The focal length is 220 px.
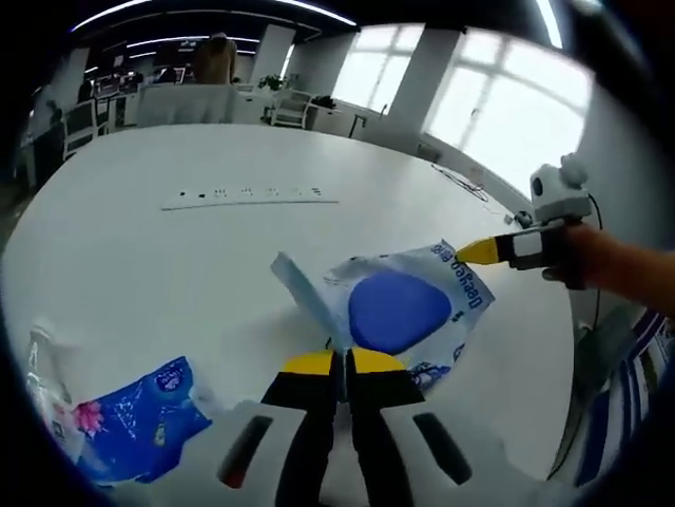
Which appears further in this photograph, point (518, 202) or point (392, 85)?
point (392, 85)

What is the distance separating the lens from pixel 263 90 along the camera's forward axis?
2.387m

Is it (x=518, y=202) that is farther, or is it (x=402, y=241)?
(x=518, y=202)

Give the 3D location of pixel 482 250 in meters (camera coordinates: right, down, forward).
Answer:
(0.141, -0.001, 0.195)

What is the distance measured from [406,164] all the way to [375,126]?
2.429 metres

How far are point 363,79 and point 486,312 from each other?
404.1cm

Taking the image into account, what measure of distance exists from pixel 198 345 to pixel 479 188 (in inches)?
65.18

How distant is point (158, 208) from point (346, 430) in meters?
0.328

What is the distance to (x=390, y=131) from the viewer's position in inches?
106.26

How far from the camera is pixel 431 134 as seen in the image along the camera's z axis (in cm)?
229.4

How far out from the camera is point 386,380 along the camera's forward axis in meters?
0.080

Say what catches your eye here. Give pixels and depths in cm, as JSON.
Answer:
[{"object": "long white power strip", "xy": [248, 195], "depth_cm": 30.8}, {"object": "white bench", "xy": [211, 243], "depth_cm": 21.4}]

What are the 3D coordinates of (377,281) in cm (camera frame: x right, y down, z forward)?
(2.8, 2.6, 18.9)

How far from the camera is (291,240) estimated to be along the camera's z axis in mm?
264

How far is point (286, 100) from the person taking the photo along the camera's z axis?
2.469m

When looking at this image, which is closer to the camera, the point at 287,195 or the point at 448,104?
the point at 287,195

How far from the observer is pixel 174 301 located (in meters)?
0.148

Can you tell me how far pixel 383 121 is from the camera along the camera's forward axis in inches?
108.66
